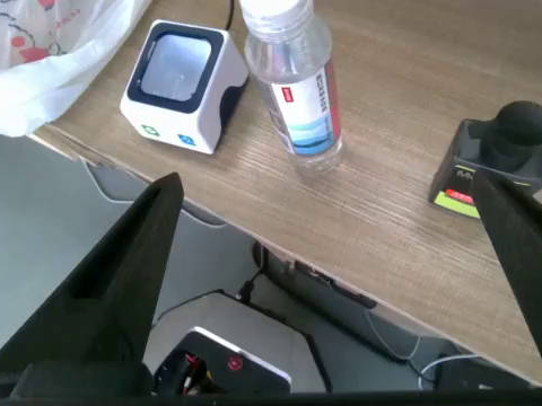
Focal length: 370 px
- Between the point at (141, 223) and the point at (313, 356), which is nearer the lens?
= point at (141, 223)
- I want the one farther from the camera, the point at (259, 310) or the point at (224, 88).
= point at (259, 310)
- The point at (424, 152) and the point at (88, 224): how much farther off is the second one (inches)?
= 35.6
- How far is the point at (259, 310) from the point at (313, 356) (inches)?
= 6.3
